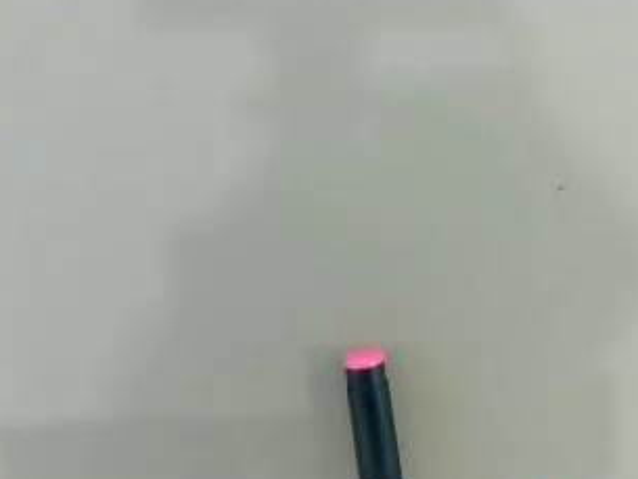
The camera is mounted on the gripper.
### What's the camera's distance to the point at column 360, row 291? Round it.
The point at column 360, row 291 has a depth from the camera of 17 cm.

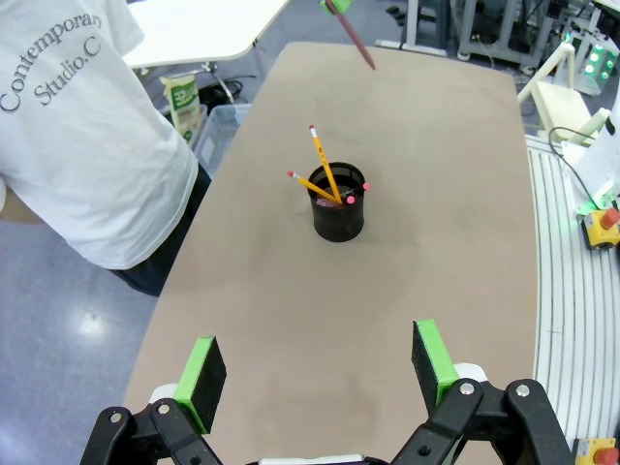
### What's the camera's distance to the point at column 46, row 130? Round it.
The point at column 46, row 130 has a depth from the camera of 41 cm.

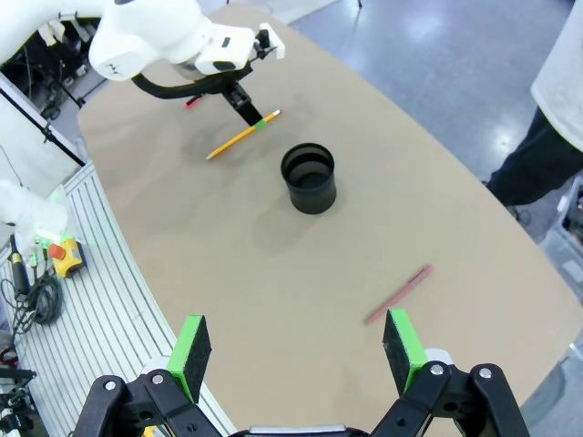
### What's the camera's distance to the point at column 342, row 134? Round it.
The point at column 342, row 134 has a depth from the camera of 61 cm.

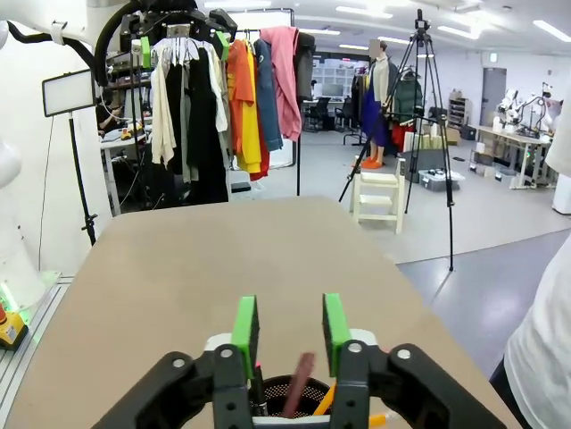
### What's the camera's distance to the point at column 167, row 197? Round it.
The point at column 167, row 197 has a depth from the camera of 290 cm.

